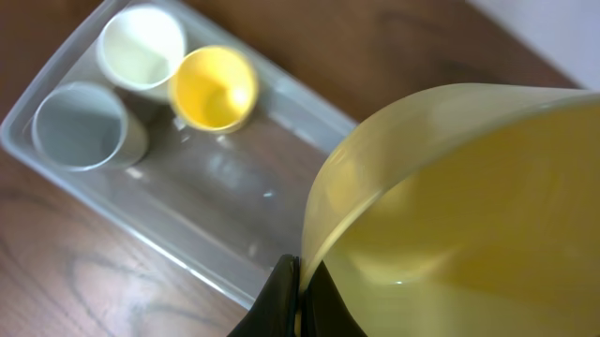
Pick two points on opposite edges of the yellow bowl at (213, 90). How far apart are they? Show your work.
True span ≈ 7.5 cm
Opposite edges: (178, 70), (252, 107)
Span in pixels = √((252 - 178)² + (107 - 70)²) = 83 px
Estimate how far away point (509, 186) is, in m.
0.137
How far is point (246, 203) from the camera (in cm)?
35.6
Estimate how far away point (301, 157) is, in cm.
36.9
